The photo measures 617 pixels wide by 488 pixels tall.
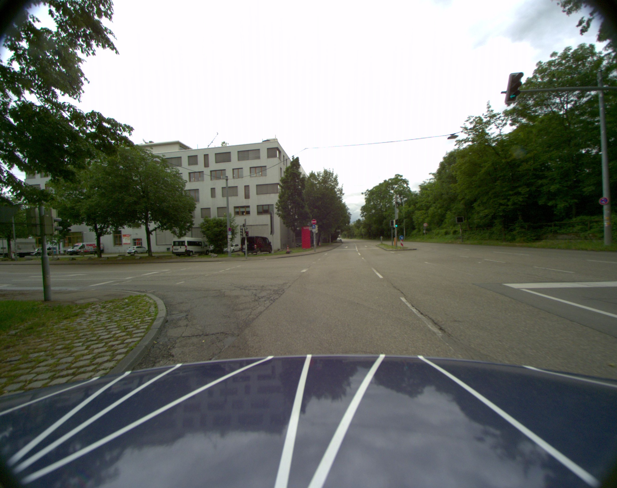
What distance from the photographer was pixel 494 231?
24.4 m

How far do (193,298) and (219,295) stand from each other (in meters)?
0.82

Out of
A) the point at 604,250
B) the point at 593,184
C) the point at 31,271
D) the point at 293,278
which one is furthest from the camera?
the point at 31,271

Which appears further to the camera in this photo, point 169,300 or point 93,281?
point 93,281

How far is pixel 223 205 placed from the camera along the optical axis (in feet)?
141

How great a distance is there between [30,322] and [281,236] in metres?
36.6

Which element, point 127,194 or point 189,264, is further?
point 127,194

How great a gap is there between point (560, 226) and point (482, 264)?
13.4 m

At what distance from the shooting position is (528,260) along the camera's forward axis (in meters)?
11.0

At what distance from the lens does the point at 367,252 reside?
2157 centimetres

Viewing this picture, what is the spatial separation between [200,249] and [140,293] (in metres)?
22.1

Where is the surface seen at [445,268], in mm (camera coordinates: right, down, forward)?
(6087, 992, 9726)

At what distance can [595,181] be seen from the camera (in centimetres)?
1568

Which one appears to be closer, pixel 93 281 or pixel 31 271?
pixel 93 281

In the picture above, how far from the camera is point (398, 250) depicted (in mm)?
21252

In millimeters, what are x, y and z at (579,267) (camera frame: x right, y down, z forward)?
(10311, 815, 8282)

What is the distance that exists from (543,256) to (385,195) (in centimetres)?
5961

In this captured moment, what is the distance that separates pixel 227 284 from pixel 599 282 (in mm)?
12219

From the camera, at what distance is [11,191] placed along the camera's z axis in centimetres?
567

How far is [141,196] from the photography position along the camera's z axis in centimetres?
2497

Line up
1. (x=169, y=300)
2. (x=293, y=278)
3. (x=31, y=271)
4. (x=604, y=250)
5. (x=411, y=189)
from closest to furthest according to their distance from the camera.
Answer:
(x=169, y=300)
(x=293, y=278)
(x=604, y=250)
(x=31, y=271)
(x=411, y=189)

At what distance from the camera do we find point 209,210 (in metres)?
43.7

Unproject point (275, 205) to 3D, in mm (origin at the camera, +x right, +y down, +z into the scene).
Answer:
(-6493, -7890, 41363)
